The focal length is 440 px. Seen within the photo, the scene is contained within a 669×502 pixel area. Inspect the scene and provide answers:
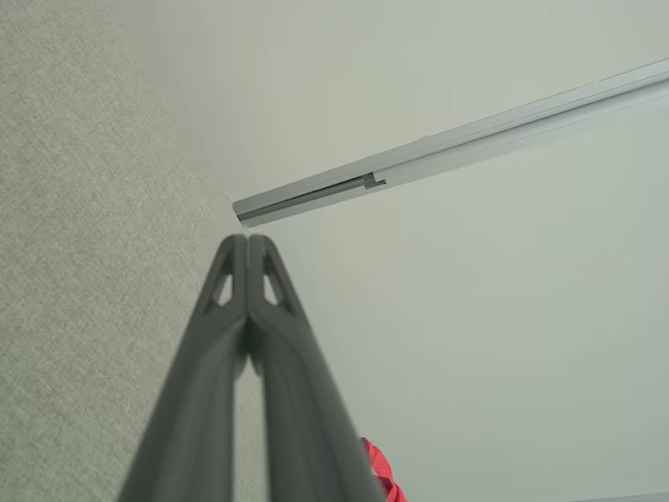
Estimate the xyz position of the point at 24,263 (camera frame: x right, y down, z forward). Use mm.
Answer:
(-135, 7, 170)

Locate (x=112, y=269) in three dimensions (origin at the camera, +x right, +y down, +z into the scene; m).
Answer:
(-0.121, 0.011, 0.223)

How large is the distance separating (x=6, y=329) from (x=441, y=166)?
2.213 feet

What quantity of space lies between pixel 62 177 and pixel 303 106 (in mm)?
511

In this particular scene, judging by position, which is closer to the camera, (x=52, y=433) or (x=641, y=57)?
(x=52, y=433)

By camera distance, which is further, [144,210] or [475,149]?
[475,149]

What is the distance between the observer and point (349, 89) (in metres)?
0.655

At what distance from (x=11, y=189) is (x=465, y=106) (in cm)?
63.7

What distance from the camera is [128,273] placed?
235mm

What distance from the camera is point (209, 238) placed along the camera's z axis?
1.149ft

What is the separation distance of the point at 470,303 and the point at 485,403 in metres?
0.281

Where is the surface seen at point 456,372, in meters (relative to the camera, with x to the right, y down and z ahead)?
(0.251, 0.254, 0.989)

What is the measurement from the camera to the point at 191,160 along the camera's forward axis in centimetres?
36.0

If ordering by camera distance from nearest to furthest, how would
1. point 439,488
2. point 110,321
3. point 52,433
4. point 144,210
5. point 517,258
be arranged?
point 52,433 → point 110,321 → point 144,210 → point 517,258 → point 439,488

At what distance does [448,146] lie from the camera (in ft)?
2.332

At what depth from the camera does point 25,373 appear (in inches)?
6.28

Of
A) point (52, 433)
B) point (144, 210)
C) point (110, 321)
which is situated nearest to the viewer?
point (52, 433)

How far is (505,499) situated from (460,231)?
0.811 metres

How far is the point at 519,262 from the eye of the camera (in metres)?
0.833

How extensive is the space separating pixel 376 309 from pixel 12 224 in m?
0.776

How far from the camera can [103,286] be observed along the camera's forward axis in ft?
0.698

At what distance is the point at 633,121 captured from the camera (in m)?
0.695

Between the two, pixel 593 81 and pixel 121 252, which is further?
pixel 593 81
